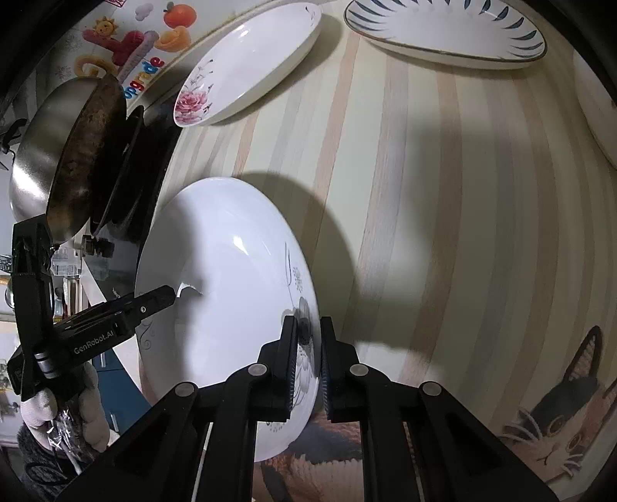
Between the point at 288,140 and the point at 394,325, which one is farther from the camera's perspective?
the point at 288,140

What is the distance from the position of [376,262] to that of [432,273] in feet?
0.10

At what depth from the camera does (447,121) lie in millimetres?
105

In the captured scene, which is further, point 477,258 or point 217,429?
point 477,258

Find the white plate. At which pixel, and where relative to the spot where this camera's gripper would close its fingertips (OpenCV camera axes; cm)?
(231, 309), offset (-5.9, 0.3, 4.1)

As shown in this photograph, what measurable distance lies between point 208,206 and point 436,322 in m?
0.17

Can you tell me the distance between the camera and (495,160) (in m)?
0.09

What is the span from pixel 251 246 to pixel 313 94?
0.413 feet

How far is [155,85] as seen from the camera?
32.5 centimetres

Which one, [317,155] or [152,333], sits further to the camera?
[152,333]

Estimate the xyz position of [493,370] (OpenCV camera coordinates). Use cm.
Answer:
(9.8, 6.0, 8.7)

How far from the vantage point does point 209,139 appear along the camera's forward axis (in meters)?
0.20

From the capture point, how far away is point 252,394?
0.07 meters

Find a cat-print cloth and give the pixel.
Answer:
(559, 406)

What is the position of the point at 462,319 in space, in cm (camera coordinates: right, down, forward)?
(7.8, 3.2, 9.9)

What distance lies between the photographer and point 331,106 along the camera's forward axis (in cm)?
14.2

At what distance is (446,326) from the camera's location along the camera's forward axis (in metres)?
0.10

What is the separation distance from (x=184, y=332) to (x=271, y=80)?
0.23 metres

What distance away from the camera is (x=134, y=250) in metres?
0.26
